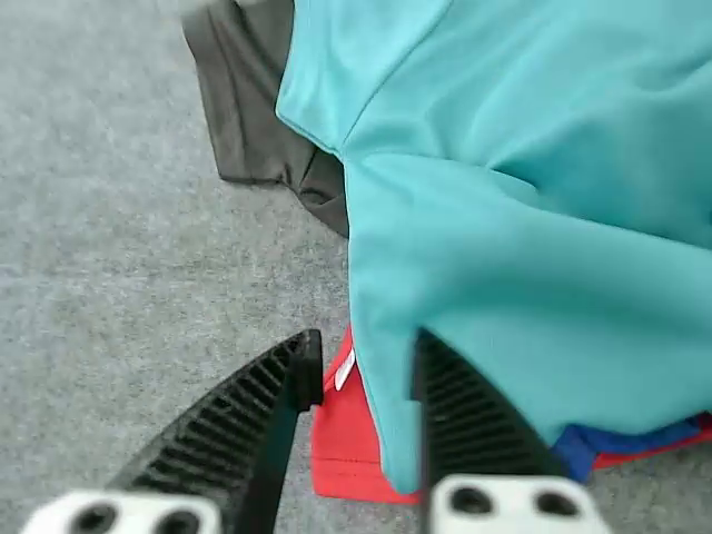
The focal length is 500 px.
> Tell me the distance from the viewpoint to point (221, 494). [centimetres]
8.1 cm or so.
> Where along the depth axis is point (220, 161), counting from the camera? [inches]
It's roughly 11.6 in from the lens.
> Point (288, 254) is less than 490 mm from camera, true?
Yes.
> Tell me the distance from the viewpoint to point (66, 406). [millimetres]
267 mm or so.
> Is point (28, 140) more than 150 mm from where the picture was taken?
Yes.
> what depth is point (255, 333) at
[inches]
Maybe 10.3 in.
